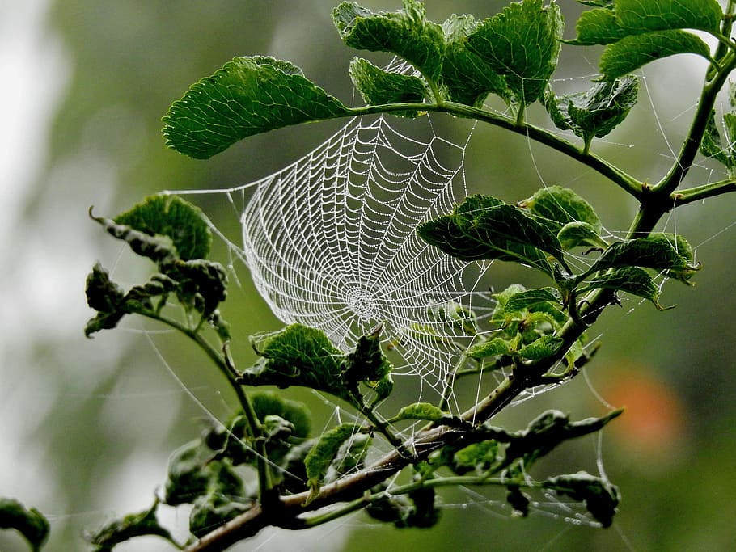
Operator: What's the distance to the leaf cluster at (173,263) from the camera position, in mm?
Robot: It's 388 mm away.
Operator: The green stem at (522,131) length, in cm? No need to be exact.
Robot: Around 9 cm long.
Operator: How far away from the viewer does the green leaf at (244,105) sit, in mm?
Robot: Roughly 342 mm.
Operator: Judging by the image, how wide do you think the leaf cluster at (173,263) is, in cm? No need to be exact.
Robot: Best guess: 6 cm.
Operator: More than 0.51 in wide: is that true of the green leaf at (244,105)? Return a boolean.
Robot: true
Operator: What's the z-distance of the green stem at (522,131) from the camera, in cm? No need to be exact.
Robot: The green stem at (522,131) sits about 35 cm away.
